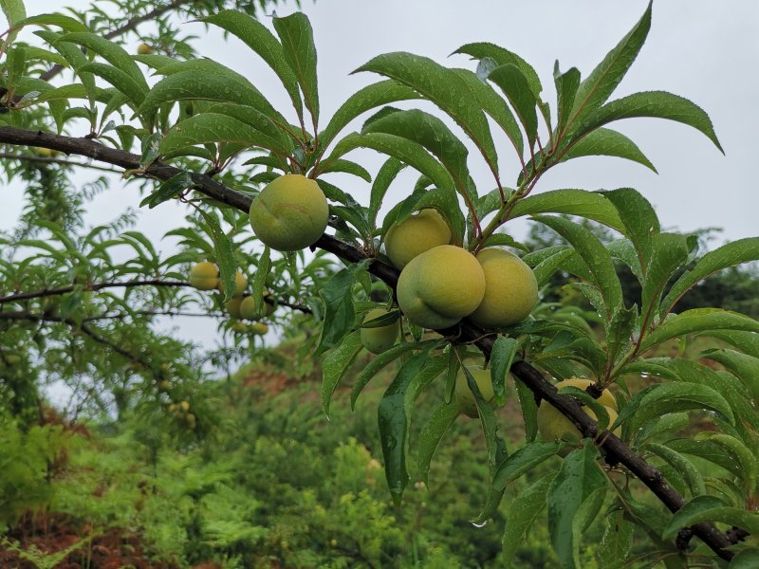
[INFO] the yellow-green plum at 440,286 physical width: 5.3 cm
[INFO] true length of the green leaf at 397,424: 8.5 cm
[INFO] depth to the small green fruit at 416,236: 54.9 cm
